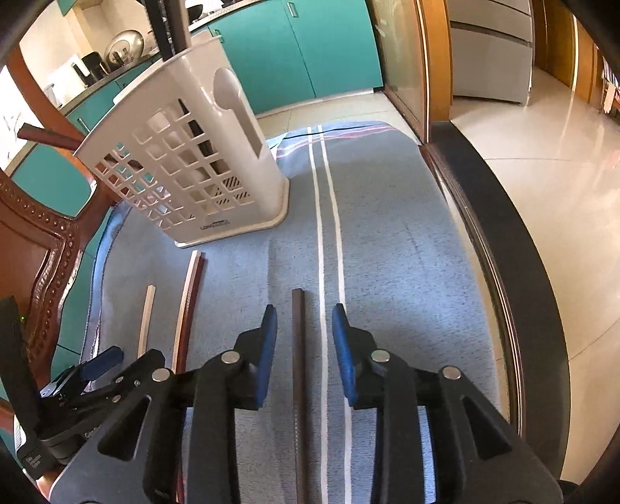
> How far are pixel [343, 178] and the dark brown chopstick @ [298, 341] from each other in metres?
0.133m
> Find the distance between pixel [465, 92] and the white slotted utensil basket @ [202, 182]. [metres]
1.508m
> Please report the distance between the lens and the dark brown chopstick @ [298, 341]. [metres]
0.139m
